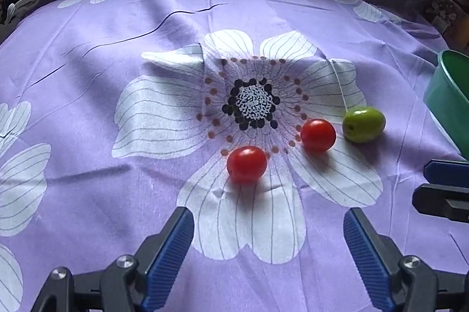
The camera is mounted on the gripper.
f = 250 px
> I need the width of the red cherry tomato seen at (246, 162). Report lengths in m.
Somewhere near 0.027m.
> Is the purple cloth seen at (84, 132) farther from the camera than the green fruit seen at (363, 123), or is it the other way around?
The more distant is the green fruit.
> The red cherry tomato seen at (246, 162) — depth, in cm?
Its depth is about 16.5cm.
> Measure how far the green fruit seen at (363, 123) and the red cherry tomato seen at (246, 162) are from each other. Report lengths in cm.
Straight line: 10.8cm.
